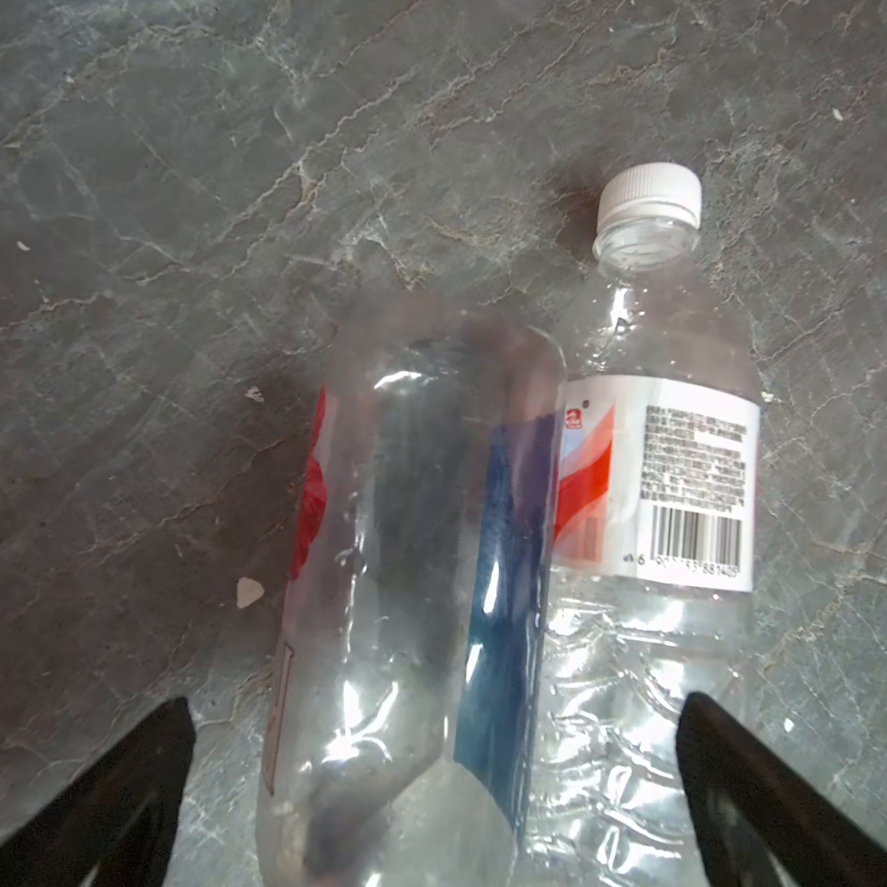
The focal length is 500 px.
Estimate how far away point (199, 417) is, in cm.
16.1
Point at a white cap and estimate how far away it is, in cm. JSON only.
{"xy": [654, 189], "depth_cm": 15.7}
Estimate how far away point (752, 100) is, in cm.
22.6
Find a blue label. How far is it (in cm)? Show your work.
Position in the image: (516, 531)
Edges: (471, 618), (542, 625)
Apparent size = √((542 - 471)² + (625 - 618)²) = 71 px
Actual size ≈ 1.8 cm
Depth = focal length · actual size / apparent size = 500 · 1.8 / 71 = 12.7 cm
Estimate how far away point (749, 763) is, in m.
0.075
